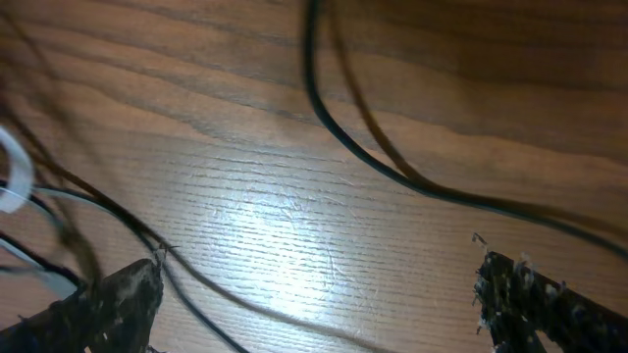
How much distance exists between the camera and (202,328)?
0.204 m

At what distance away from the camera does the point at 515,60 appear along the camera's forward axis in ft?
0.472

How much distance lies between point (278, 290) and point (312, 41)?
140mm

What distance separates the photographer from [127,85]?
0.163 m

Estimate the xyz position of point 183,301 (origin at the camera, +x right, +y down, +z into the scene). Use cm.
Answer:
(-8.1, 8.0, 19.9)

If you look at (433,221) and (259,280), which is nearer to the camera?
(433,221)

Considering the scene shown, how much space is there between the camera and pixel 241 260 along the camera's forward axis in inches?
7.35

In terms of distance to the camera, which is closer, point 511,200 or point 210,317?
point 511,200

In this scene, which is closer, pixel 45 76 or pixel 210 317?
pixel 45 76

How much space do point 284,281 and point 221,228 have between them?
0.159 feet

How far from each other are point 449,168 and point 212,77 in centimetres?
12.7

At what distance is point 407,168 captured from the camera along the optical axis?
0.532ft

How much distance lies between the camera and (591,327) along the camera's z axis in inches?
2.33

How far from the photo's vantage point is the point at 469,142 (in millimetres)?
156

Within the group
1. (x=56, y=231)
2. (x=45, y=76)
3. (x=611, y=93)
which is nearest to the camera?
(x=611, y=93)

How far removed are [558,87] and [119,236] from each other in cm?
24.6

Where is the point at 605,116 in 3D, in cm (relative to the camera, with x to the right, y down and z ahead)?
(13.7, -2.7, 14.7)

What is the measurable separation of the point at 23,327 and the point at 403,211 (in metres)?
0.151

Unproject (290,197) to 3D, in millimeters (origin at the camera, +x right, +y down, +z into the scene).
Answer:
(-11, 12, 172)

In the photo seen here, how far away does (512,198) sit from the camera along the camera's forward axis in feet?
0.531

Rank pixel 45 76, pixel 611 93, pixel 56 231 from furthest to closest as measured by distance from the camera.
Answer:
pixel 56 231 → pixel 45 76 → pixel 611 93

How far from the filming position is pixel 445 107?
15.2 centimetres

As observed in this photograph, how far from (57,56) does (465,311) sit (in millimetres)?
262
